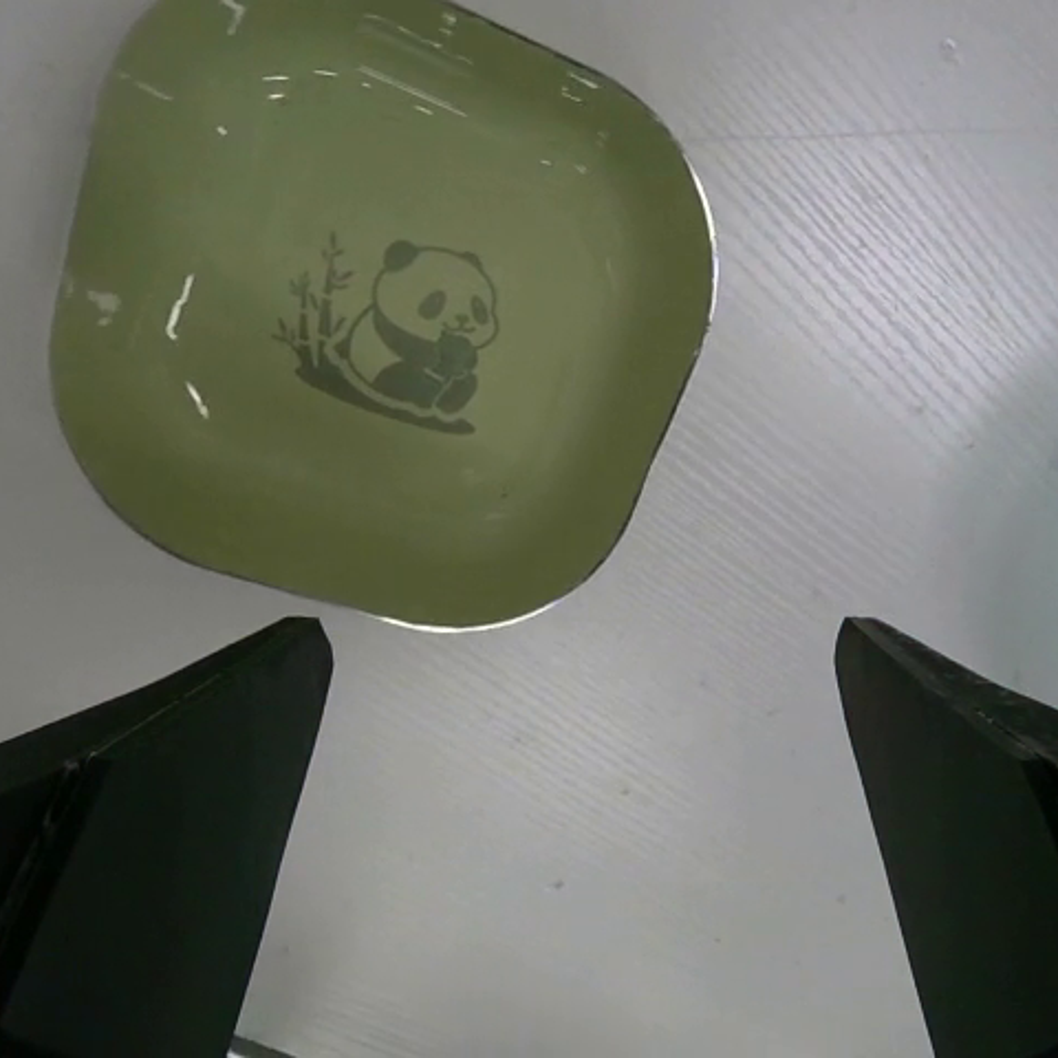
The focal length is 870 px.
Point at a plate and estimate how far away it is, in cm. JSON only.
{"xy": [389, 292], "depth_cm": 23.0}
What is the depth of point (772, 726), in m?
0.30
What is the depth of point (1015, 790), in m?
0.09
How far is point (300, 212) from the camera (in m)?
0.22
